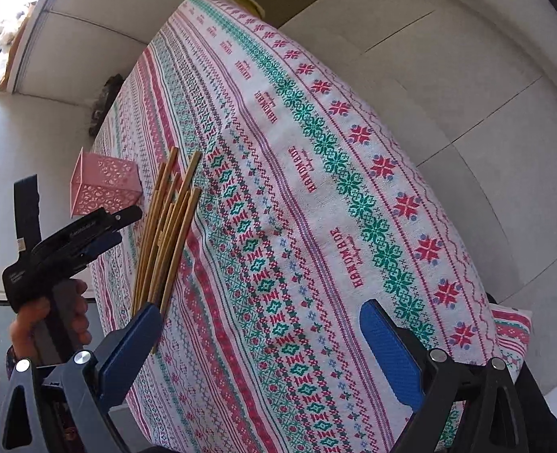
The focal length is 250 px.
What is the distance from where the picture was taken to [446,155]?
379 mm

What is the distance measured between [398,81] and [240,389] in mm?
601

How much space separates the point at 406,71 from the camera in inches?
16.30

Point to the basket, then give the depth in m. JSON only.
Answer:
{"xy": [104, 187], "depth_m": 0.279}

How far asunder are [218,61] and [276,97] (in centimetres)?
13.3

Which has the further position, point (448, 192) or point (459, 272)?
point (448, 192)

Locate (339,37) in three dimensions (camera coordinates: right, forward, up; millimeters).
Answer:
(170, 501, 498)

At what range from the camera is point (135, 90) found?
1.319ft

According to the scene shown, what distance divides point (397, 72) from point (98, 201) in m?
0.621

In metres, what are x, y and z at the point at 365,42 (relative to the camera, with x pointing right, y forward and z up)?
(0.223, 0.463, 0.454)

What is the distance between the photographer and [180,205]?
260 millimetres

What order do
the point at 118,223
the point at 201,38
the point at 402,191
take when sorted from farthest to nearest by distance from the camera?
1. the point at 201,38
2. the point at 118,223
3. the point at 402,191

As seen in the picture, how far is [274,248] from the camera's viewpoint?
0.190 metres

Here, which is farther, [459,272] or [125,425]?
[125,425]

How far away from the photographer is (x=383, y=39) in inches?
17.17

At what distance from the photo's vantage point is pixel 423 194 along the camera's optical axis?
13.7 cm

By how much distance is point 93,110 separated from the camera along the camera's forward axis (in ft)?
2.744

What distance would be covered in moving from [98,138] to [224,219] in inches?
22.33
